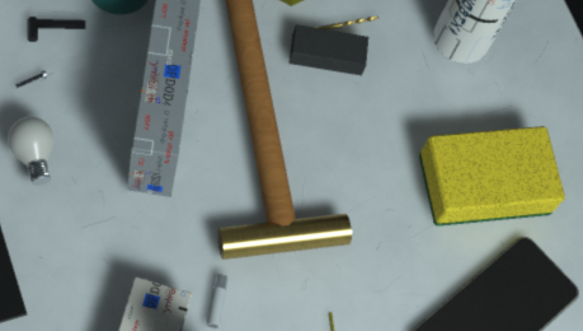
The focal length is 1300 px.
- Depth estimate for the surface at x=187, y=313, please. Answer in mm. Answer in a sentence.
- The camera is 1072 mm from the surface at x=187, y=313.
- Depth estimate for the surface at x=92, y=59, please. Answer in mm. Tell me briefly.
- Looks like 1154 mm.
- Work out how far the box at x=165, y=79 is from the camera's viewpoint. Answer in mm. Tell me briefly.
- Somewhere near 1059 mm.
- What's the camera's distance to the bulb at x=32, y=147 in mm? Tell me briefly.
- About 1074 mm.
